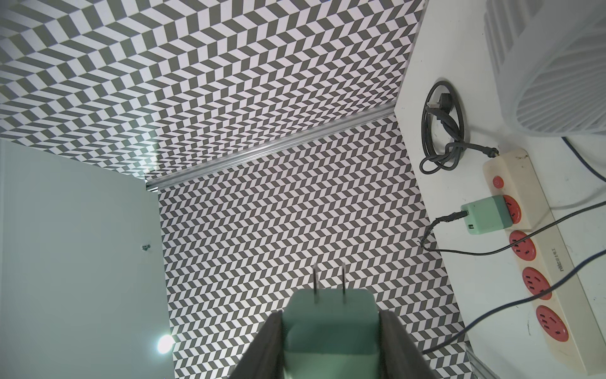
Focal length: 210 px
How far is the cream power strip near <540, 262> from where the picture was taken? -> 24.7 cm
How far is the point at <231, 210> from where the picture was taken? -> 73.1 cm
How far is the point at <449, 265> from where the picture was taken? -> 55.5 cm
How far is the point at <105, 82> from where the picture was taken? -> 38.9 cm
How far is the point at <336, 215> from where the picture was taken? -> 68.2 cm
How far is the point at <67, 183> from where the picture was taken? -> 52.8 cm
